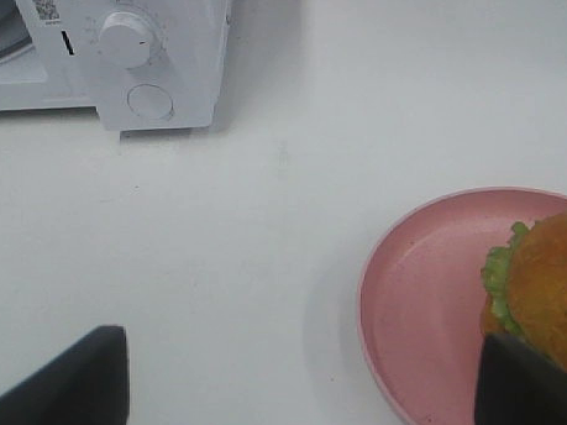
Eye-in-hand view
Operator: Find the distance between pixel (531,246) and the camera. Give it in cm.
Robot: 33.1 centimeters.
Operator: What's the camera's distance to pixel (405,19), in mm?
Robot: 615 millimeters.
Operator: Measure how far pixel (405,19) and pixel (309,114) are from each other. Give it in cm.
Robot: 16.6 centimeters.
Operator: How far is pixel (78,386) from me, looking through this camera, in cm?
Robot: 9.8 centimeters.
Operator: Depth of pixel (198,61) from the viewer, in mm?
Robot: 468 millimeters.
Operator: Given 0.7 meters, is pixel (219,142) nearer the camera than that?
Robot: Yes.
